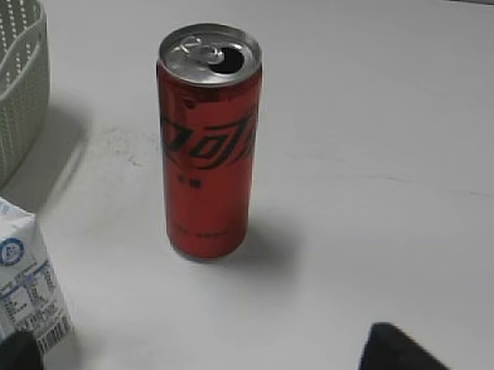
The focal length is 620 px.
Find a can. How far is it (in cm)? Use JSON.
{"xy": [209, 62], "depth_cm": 31.5}
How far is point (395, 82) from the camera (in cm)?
54.2
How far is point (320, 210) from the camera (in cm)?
44.4
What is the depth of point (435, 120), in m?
0.511
